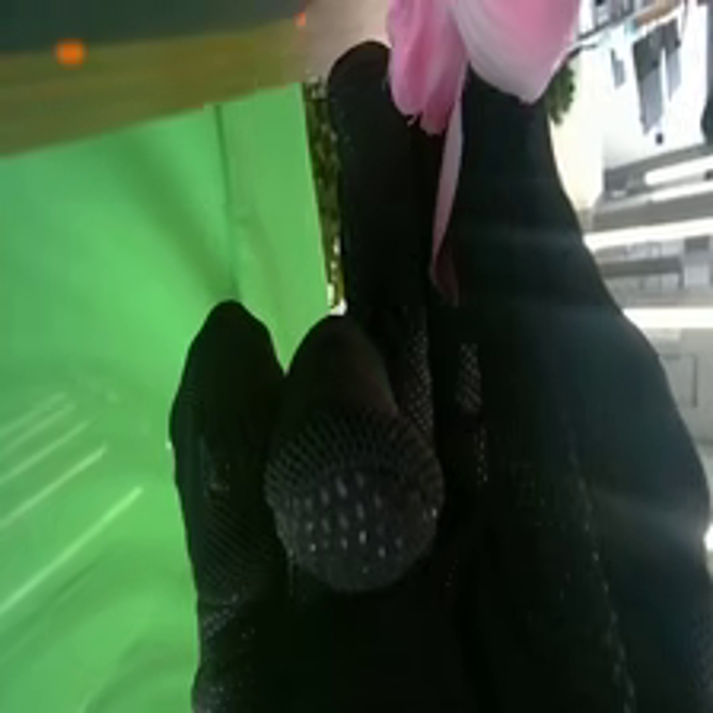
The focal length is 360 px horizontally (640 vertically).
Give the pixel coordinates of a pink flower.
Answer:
(428,62)

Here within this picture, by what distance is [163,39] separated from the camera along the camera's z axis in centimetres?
22.4

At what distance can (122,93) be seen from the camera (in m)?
0.262

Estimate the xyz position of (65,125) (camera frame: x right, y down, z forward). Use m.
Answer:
(-0.218, -0.095, 0.263)

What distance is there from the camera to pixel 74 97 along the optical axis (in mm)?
234

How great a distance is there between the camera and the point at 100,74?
0.740 ft

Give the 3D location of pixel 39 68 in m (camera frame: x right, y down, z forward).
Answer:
(-0.175, -0.088, 0.195)

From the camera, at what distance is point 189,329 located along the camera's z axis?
111.6 centimetres

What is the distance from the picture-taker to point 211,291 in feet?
3.772

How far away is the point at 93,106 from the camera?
10.12 inches

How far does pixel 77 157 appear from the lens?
87.2 cm
